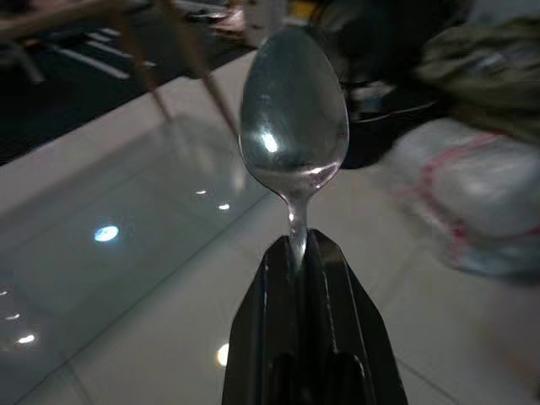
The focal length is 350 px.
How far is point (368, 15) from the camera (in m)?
1.054
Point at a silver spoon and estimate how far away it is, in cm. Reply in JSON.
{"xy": [294, 114], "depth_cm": 12.0}
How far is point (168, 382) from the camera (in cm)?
82.7
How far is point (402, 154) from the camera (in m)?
1.068
